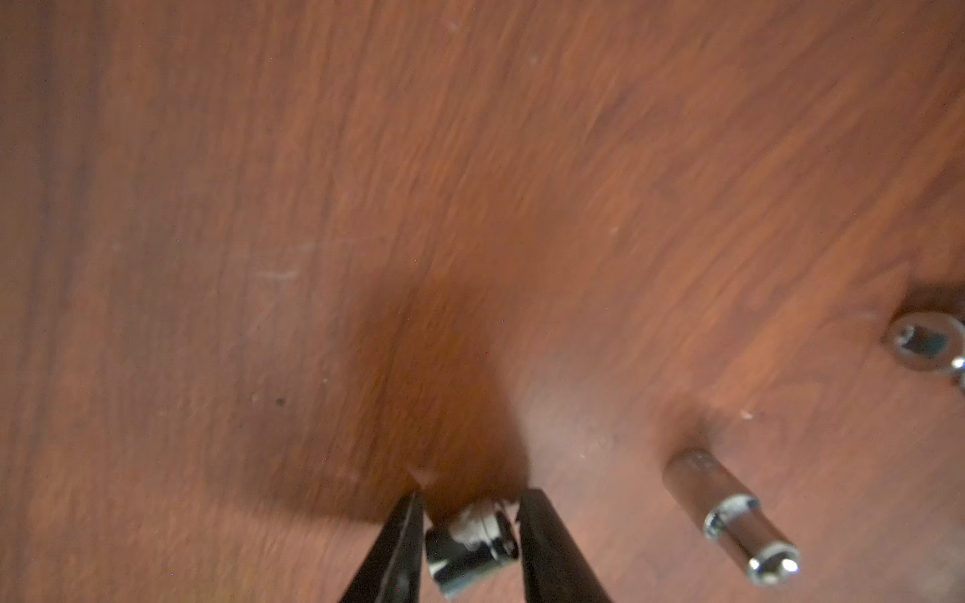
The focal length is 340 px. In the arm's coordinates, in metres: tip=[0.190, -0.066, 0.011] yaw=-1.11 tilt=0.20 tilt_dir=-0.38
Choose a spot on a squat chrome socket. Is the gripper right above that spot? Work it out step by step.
Squat chrome socket: at (715, 499)
Spot straight below the gripper: (477, 496)
Offset right in the image ≈ 0.063 m
Offset up in the image ≈ 0.002 m
Image right, in the arm's axes = (cos(yaw), sin(yaw)) = (cos(-1.11), sin(-1.11)) = (0.445, -0.896)
Image up, in the arm's axes = (-sin(yaw), cos(yaw)) = (0.896, 0.445)
Move = offset right × image right + offset up × image up = 0.063 × (0.445, -0.896) + 0.002 × (0.896, 0.445) = (0.030, -0.056) m
Goal = tip + move = (0.190, -0.066) + (0.030, -0.056) = (0.220, -0.122) m
Distance to move = √(0.030² + (-0.056)²) = 0.064 m
Lined up (within 0.02 m)? 0.064 ≥ 0.02, so no
